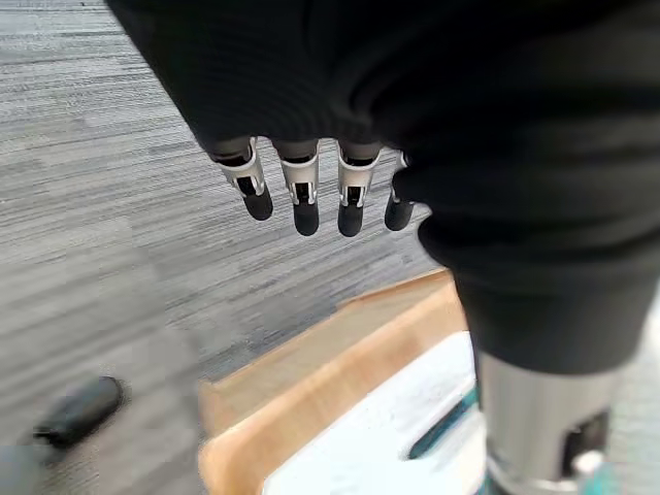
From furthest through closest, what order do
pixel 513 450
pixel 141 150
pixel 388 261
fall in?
pixel 388 261
pixel 141 150
pixel 513 450

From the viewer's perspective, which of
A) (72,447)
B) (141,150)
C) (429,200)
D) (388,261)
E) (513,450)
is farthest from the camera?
(388,261)

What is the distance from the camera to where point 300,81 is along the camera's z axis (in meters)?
0.07

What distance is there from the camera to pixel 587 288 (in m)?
0.06

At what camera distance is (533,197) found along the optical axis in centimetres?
5.1

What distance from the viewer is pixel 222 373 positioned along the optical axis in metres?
0.57

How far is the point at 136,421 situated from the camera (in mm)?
509

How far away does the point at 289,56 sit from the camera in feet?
0.20

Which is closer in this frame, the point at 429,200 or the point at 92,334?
the point at 429,200

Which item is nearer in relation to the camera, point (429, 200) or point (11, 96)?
point (429, 200)

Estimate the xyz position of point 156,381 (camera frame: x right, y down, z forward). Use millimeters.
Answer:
(-295, 188, 530)

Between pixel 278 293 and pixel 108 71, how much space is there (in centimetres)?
51.8

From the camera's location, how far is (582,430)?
0.07m

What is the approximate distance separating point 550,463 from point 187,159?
0.69 m

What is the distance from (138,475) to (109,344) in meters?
0.20

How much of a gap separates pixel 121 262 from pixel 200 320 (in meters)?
0.16

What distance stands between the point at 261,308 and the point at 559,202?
0.61 metres

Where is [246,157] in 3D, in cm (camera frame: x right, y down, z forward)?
(-3.7, -4.5, 13.3)

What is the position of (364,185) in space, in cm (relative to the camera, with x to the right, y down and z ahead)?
(1.5, -4.3, 16.9)

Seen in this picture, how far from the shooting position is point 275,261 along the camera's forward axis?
656 millimetres

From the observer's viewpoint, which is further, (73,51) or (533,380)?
(73,51)

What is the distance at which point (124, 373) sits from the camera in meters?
0.52
